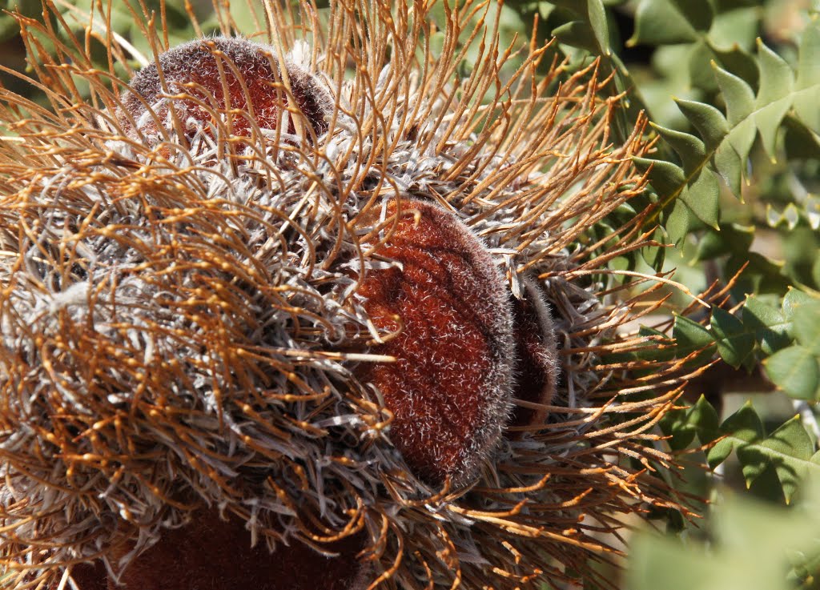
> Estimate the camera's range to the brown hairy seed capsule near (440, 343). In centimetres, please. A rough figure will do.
Close to 15 cm.
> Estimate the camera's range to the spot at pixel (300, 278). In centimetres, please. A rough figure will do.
Close to 15 cm.
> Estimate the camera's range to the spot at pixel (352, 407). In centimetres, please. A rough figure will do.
Close to 15 cm.
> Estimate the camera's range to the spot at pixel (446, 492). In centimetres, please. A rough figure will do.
Close to 16 cm.
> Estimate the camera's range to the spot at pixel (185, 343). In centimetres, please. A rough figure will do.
Close to 14 cm.
